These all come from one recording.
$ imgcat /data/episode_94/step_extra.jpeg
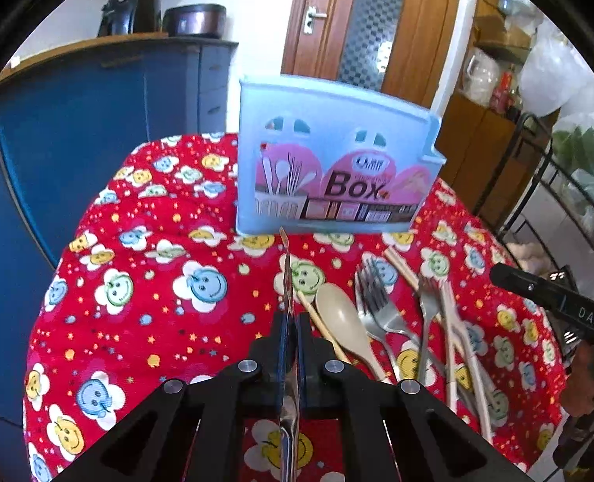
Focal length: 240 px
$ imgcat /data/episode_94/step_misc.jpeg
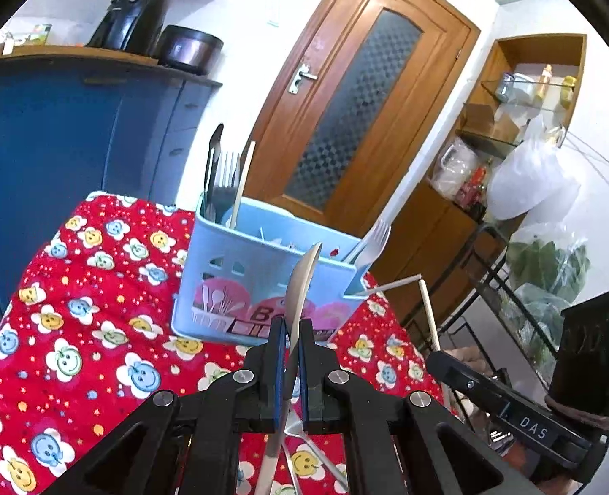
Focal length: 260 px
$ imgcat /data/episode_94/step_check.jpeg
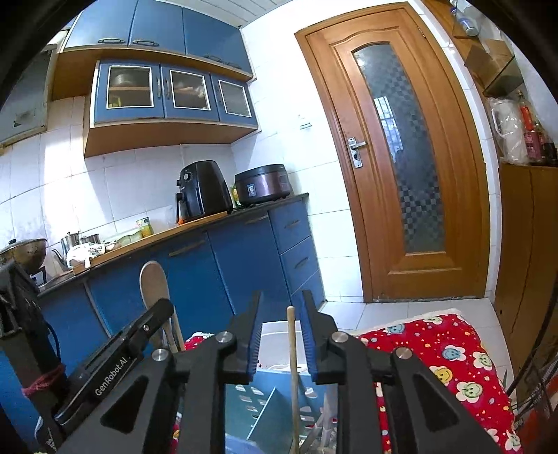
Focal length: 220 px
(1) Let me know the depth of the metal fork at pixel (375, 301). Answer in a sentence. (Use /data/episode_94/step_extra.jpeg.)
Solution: The depth is 7.1 in.
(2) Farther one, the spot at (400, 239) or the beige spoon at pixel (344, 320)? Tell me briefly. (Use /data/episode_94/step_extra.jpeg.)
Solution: Probably the spot at (400, 239).
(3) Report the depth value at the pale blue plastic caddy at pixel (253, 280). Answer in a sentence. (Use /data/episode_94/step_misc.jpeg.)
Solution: It's about 8.4 in away.
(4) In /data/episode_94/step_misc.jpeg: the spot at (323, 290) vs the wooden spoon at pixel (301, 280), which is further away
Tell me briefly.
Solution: Probably the spot at (323, 290).
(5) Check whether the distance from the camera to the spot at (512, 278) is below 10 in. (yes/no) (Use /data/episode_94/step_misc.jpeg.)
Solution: no
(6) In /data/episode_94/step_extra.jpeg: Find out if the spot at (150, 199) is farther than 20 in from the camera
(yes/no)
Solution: no
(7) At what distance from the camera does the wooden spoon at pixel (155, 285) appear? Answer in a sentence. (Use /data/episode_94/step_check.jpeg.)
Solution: The wooden spoon at pixel (155, 285) sits about 6.9 in away.
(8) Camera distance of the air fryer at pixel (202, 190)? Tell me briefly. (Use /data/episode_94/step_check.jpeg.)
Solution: Around 36.5 in.
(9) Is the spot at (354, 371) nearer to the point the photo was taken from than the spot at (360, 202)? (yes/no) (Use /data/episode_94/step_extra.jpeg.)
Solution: yes
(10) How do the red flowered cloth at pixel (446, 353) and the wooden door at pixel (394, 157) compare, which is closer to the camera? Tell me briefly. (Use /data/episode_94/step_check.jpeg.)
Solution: Closer: the red flowered cloth
